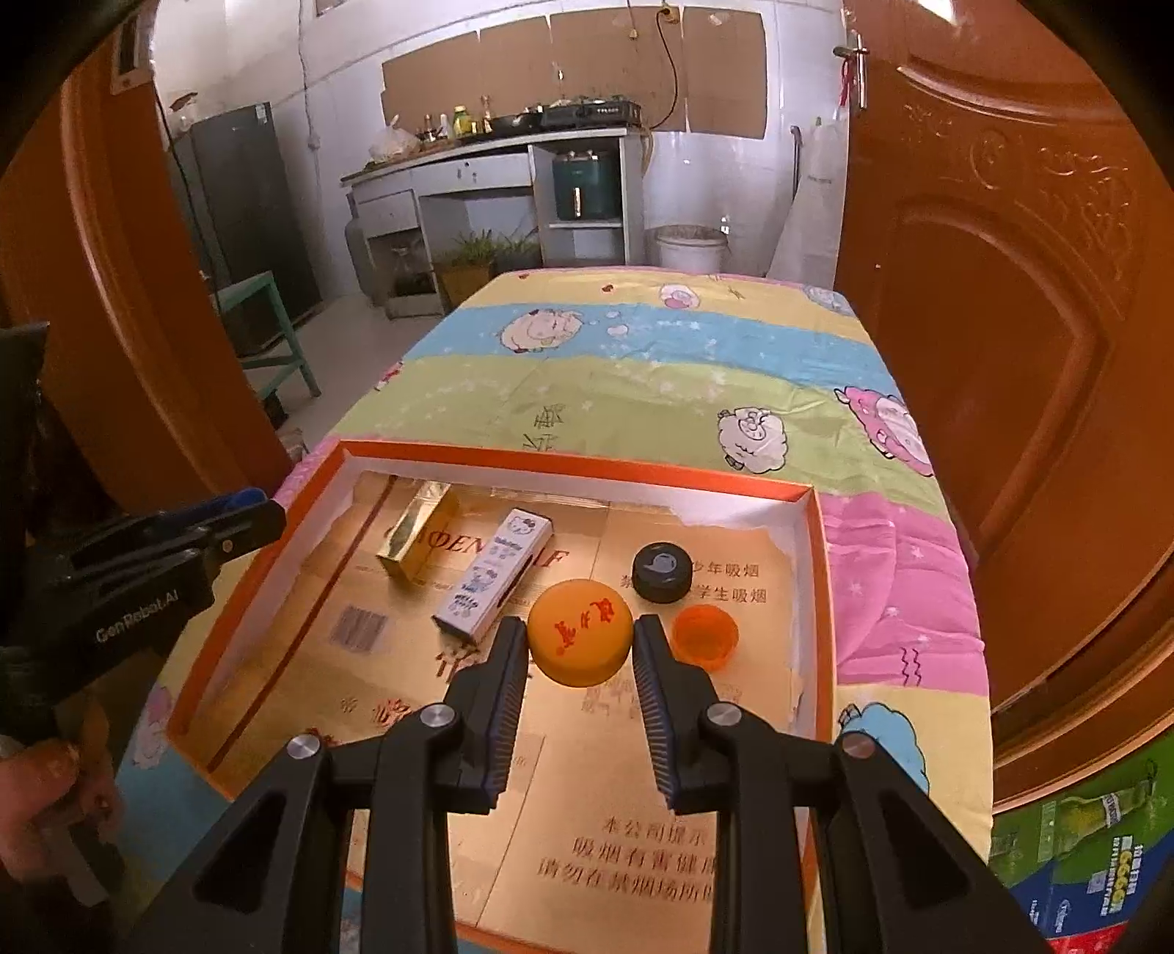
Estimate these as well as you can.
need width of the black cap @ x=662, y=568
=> 2.9 cm.
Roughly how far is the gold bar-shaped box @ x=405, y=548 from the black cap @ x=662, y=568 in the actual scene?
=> 13.3 cm.
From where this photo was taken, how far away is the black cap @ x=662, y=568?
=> 21.1 cm.
